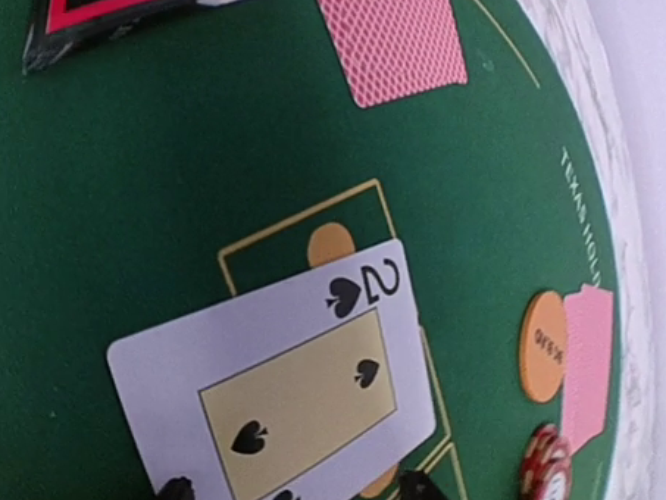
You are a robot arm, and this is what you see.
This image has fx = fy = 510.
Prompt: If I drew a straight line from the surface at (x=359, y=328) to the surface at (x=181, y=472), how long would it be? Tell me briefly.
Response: A string stretched from the surface at (x=359, y=328) to the surface at (x=181, y=472) would measure 5.9 cm.

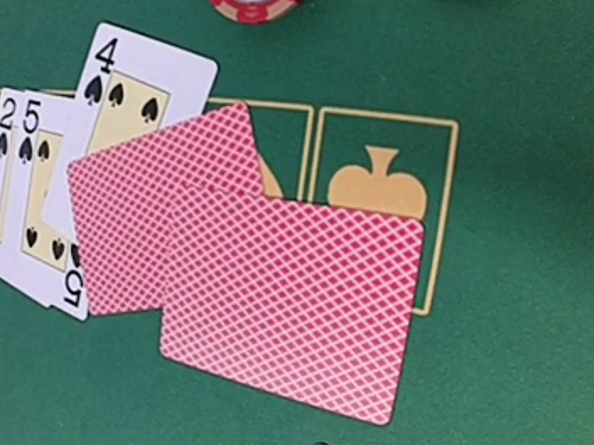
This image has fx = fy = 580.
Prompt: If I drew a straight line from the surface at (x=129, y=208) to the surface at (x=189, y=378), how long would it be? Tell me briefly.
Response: A string stretched from the surface at (x=129, y=208) to the surface at (x=189, y=378) would measure 6.7 cm.

